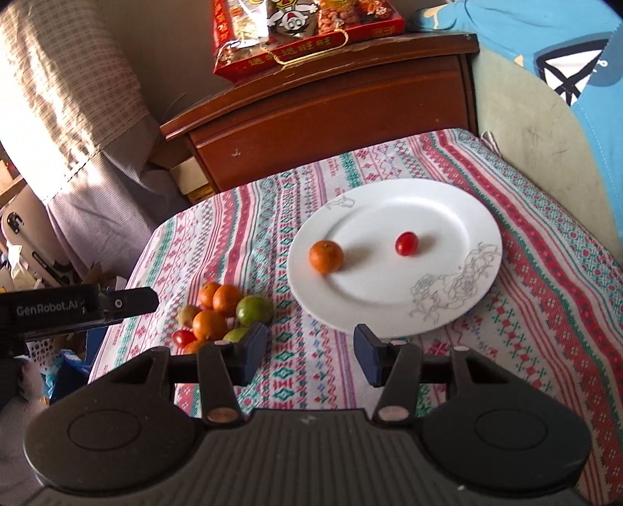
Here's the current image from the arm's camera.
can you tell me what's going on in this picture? a black gripper is reaching over a patterned cloth with a plate holding two small round items and a pile of fruit next to it, with a wooden cabinet behind.
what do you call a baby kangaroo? a joey
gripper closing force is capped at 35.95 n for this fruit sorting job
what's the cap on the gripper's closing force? the closing force is capped at 35.95 n.
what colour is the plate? the plate is white.
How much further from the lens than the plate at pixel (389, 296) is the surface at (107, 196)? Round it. I'd say 28 centimeters.
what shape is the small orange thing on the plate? round, like a ball
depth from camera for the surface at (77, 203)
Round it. It's about 49 centimeters away.
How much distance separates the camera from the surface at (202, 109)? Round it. Somewhere near 36 centimeters.
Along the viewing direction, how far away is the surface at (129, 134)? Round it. I'd say 52 centimeters.
